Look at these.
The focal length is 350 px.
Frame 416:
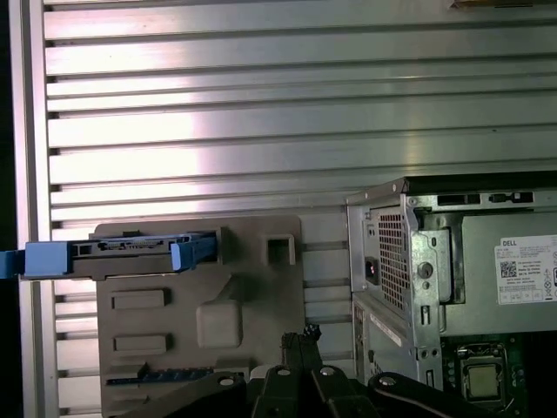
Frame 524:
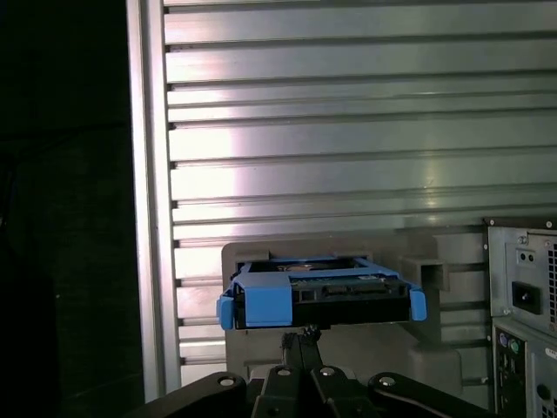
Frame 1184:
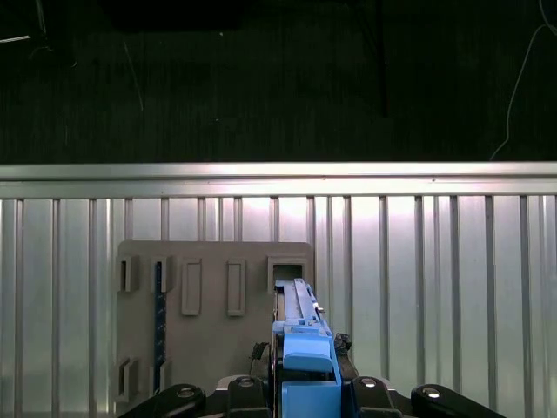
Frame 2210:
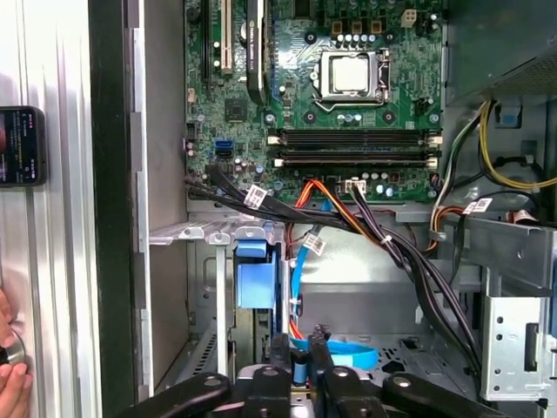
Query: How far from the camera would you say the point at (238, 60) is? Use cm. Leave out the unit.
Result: 32.7
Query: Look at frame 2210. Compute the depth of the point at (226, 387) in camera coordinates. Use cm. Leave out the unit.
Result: 10.1
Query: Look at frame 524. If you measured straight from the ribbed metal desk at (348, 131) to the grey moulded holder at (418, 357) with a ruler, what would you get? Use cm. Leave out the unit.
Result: 22.5
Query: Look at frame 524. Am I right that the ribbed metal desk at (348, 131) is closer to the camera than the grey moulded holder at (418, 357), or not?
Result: no
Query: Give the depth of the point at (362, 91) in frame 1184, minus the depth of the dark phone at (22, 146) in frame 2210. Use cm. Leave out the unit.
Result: 86.2
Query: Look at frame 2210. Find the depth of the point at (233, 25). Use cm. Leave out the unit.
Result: 32.3
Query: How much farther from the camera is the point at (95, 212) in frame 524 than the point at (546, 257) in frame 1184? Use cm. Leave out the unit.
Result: 78.6
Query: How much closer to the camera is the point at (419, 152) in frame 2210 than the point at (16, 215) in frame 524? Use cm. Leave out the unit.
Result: 83.4
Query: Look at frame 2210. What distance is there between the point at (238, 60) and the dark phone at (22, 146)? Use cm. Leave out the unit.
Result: 23.4
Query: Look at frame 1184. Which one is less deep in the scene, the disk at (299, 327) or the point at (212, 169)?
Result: disk at (299, 327)
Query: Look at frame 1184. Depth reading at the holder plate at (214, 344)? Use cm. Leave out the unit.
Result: 36.1
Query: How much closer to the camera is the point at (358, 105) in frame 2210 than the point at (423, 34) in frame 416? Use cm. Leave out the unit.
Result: 5.7
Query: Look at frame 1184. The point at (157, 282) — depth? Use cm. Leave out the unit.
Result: 34.1
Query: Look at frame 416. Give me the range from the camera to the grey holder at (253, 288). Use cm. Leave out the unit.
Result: 36.6
